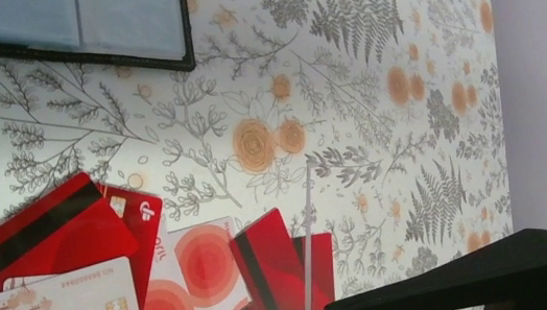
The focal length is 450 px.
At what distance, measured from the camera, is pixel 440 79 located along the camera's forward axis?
1.791 feet

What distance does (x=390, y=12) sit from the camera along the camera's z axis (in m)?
0.482

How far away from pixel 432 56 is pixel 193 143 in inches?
13.98

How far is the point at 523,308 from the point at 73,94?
0.771ft

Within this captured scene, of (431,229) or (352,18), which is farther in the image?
(431,229)

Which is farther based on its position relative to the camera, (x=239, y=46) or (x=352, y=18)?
(x=352, y=18)

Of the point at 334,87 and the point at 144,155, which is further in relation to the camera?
the point at 334,87

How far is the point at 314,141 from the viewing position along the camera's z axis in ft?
1.246

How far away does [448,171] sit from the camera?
1.771 feet

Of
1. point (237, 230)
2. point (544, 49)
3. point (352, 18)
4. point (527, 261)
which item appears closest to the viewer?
point (527, 261)

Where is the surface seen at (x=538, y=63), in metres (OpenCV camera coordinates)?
(0.414, -0.144, 0.692)

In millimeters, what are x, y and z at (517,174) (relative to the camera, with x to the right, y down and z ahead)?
(400, 32, 715)

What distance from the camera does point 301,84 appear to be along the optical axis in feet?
1.234

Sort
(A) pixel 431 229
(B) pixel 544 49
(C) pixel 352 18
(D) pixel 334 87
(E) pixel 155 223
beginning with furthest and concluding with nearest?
(B) pixel 544 49 > (A) pixel 431 229 > (C) pixel 352 18 > (D) pixel 334 87 > (E) pixel 155 223

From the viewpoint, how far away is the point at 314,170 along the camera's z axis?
0.376 m

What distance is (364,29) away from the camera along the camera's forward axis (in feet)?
1.465

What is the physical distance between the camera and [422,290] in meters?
0.140

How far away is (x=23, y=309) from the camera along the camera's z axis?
0.218 meters

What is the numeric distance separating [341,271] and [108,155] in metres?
0.223

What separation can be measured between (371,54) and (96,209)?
1.005 feet

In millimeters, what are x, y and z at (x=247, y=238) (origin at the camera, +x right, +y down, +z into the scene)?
(-18, 60, 319)

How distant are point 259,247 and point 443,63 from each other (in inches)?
14.39

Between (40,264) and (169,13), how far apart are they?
162 millimetres
